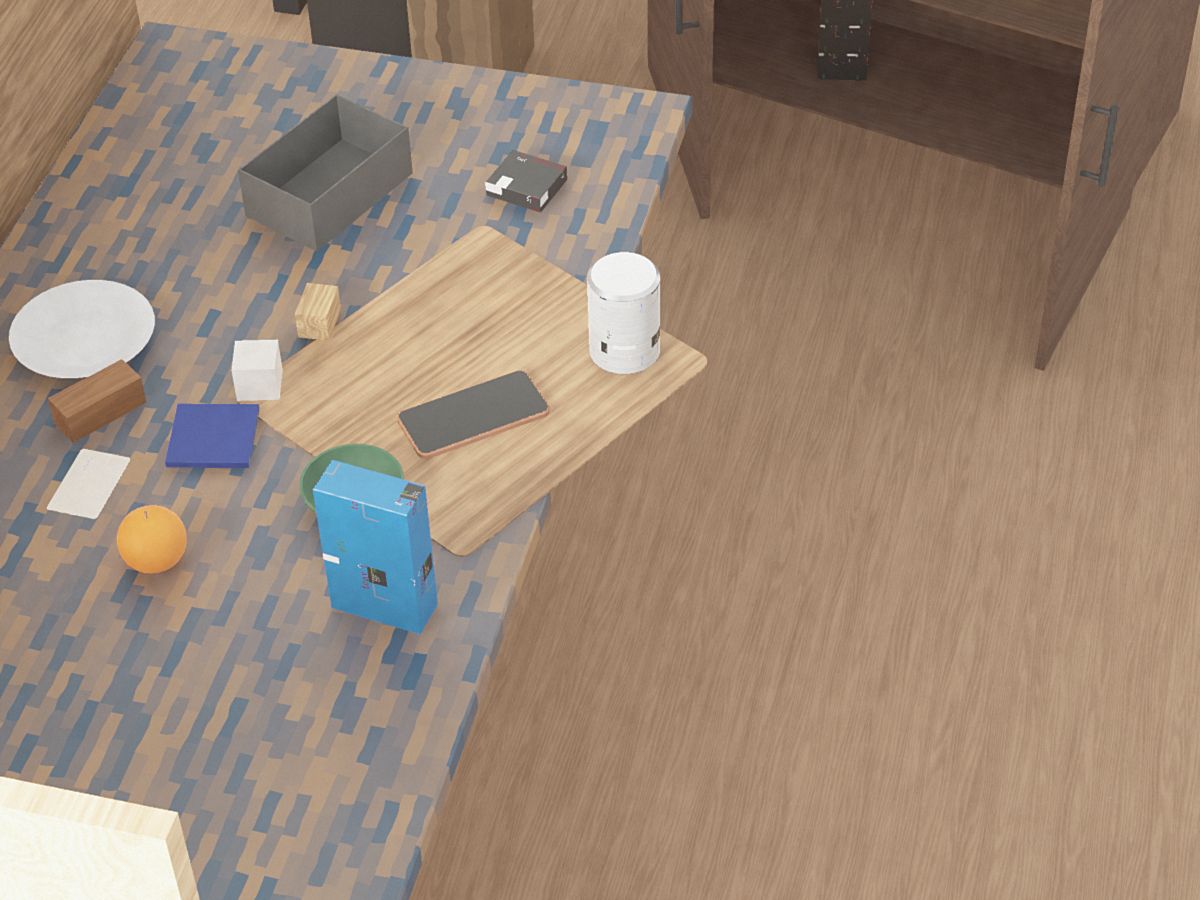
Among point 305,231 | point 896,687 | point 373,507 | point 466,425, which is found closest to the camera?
point 373,507

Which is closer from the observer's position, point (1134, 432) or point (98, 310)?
point (98, 310)

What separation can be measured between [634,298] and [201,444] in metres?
0.461

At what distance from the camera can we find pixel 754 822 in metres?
2.826

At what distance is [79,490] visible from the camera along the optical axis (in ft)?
7.704

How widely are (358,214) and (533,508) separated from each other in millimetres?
492

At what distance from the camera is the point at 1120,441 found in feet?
10.688

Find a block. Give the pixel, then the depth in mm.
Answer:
(97,400), 2386 mm

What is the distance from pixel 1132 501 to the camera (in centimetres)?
317.9

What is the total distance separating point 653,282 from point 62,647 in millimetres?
684

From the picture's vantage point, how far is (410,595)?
7.129 feet

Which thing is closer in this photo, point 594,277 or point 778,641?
point 594,277

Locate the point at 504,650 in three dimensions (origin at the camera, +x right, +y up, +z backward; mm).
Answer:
(-122, -257, -3019)

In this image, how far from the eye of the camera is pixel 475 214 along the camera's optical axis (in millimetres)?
2634

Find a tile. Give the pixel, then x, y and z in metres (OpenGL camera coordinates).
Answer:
(212, 436), at (-0.393, 0.014, -2.385)

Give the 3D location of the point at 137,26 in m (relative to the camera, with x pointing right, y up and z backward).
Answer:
(-0.573, 0.525, -2.918)

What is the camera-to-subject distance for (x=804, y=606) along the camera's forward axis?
306.1cm

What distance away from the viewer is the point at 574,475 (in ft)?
10.605

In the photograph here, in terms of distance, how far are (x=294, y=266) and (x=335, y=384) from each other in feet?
0.650
